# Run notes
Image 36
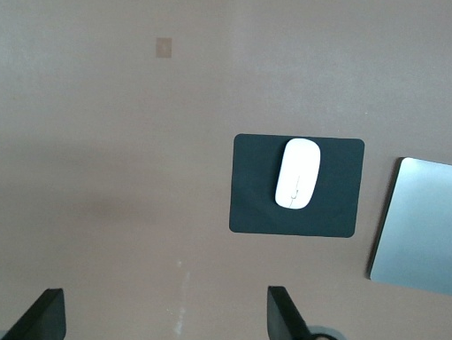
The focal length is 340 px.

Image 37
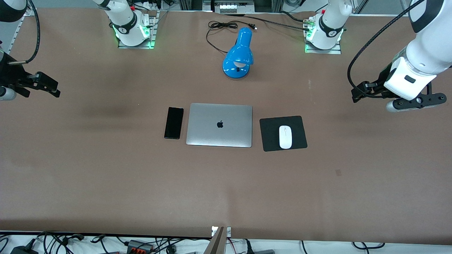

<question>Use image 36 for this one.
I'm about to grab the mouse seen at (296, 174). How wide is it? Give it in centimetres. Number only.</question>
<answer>6.0</answer>
